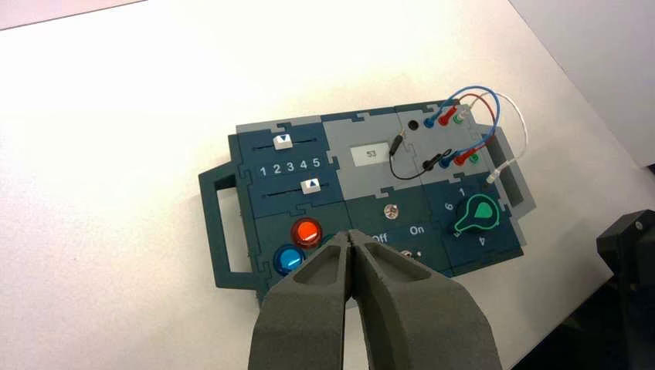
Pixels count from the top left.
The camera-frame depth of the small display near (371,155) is 39.8 cm.
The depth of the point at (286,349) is 6.9 cm.
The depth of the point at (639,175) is 59.7 cm.
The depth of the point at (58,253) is 37.3 cm.
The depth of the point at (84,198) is 39.7 cm.
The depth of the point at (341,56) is 54.6 cm.
